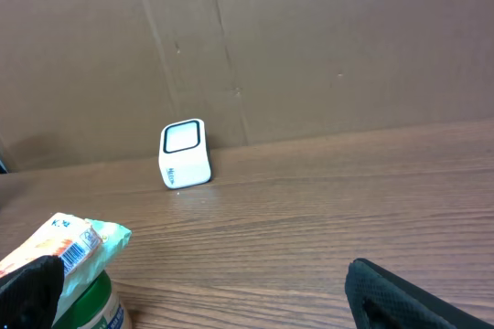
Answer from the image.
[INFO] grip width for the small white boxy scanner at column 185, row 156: 9.0cm
